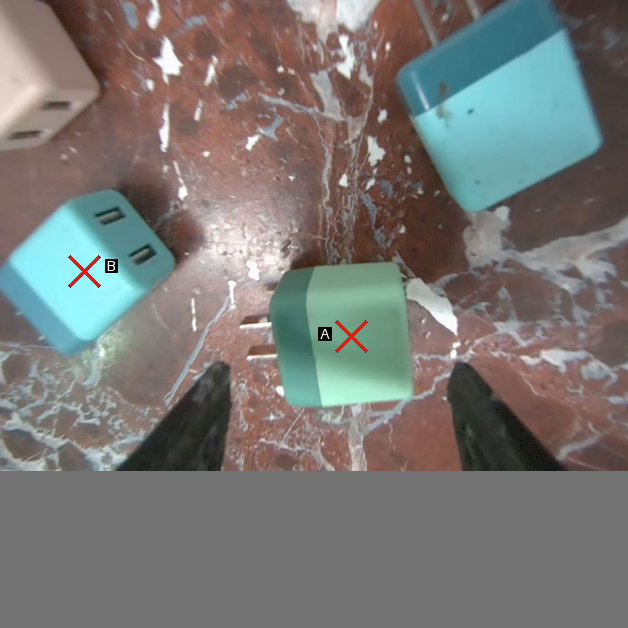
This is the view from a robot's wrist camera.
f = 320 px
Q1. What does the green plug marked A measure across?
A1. Somewhere near 4.5 centimetres.

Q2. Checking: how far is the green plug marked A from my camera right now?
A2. About 10.8 centimetres from the camera.

